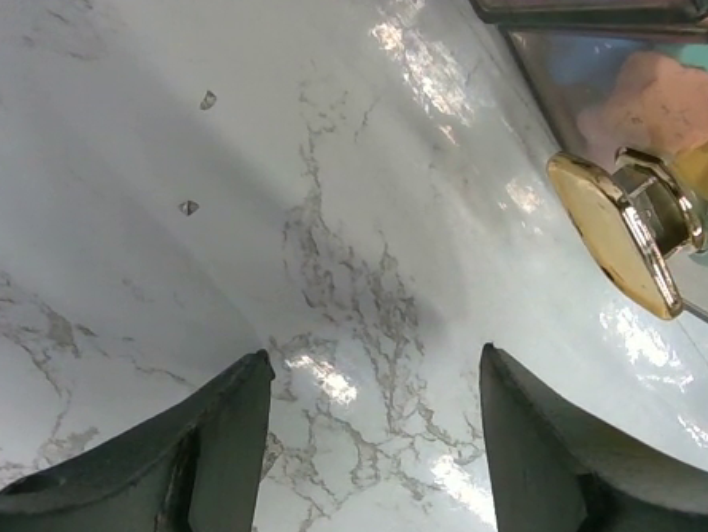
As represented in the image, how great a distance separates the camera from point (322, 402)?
16.1 centimetres

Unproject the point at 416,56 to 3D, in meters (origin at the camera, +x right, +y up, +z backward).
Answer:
(0.014, 0.045, -0.137)

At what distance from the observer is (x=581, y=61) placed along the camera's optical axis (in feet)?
0.36

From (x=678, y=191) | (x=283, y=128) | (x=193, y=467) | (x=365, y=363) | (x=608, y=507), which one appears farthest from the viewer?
(x=365, y=363)

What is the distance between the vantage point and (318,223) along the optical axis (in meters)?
0.14

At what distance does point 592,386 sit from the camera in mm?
180

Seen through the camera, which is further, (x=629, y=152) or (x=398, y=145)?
(x=398, y=145)

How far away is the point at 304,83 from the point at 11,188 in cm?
6.3

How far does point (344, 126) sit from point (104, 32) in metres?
0.05

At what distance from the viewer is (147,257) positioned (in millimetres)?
138

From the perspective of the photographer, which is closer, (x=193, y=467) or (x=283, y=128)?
(x=193, y=467)

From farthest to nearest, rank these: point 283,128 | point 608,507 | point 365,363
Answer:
point 365,363 > point 283,128 > point 608,507

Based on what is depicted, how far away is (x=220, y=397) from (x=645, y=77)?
0.09 meters

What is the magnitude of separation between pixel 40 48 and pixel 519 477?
0.387 feet

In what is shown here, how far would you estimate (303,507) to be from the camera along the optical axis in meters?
0.17

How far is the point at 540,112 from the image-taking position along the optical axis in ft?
0.48

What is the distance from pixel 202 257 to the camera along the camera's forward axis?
0.462 ft

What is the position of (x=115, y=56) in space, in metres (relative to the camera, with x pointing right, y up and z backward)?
(-0.046, 0.041, -0.124)

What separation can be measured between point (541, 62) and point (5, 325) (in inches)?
4.96

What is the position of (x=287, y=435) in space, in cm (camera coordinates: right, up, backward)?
(-1.7, -4.4, -16.2)

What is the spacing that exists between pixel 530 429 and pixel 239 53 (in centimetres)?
9.1

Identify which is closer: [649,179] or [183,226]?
[649,179]

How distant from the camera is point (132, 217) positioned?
135 millimetres
